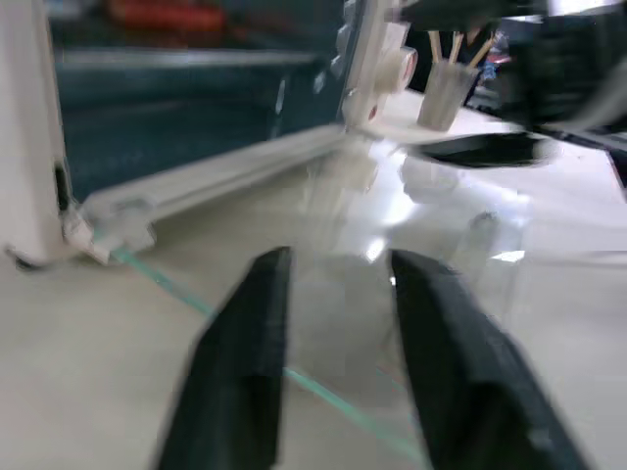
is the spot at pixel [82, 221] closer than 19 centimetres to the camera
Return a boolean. true
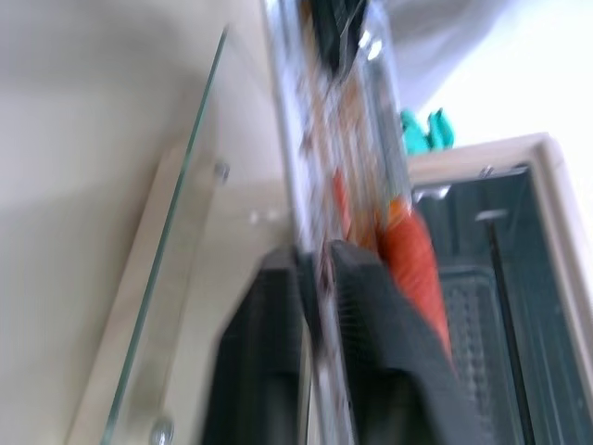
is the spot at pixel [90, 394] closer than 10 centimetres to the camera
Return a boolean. false
